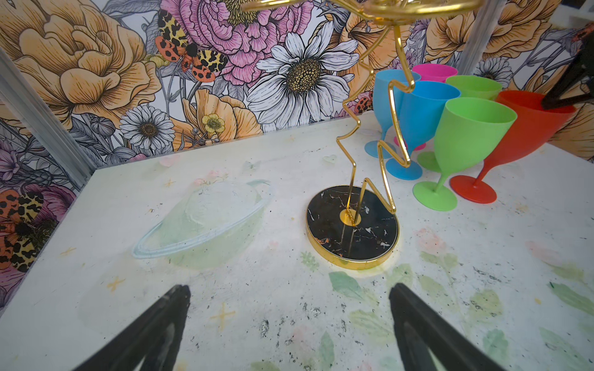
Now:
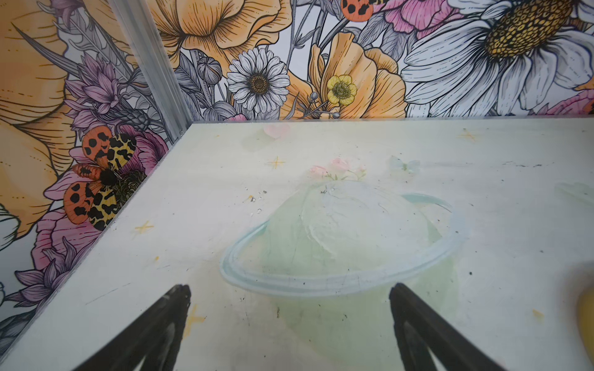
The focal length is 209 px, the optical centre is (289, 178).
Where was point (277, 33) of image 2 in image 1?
[152, 95]
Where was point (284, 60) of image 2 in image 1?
[164, 111]
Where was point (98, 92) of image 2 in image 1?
[0, 164]
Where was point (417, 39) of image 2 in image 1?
[248, 87]
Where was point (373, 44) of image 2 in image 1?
[223, 93]
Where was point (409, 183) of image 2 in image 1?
[252, 175]
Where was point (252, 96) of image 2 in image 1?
[146, 139]
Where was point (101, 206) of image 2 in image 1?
[21, 252]
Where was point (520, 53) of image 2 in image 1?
[308, 88]
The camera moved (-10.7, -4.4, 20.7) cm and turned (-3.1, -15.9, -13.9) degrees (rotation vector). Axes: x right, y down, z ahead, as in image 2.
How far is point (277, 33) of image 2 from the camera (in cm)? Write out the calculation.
Match in image 1: (152, 95)
Lens distortion: small, but non-square pixels can throw off triangulation
Depth ≈ 36.9 cm
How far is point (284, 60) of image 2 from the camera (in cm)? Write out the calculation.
Match in image 1: (164, 111)
Lens distortion: small, but non-square pixels can throw off triangulation
Depth ≈ 39.5 cm
